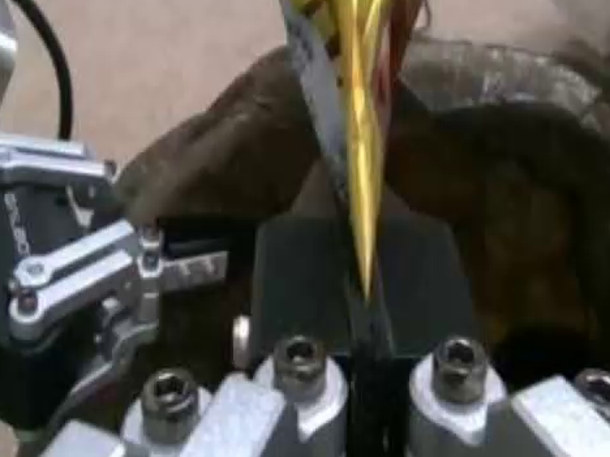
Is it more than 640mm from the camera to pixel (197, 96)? yes
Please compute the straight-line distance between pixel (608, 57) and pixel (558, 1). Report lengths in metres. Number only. 0.121
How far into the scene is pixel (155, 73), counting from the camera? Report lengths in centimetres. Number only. 114.7
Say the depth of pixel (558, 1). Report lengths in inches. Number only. 42.7
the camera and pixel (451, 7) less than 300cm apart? yes
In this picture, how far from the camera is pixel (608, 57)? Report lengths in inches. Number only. 43.9
